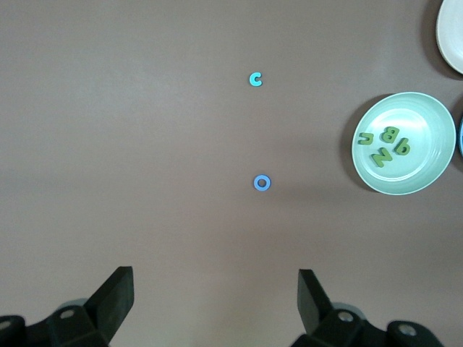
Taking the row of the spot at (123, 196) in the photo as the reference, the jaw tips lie below it.
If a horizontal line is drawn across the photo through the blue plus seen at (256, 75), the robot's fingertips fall below it.
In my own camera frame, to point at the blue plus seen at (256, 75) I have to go up.
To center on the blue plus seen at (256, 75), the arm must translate right.
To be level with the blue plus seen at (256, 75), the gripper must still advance 385 millimetres.
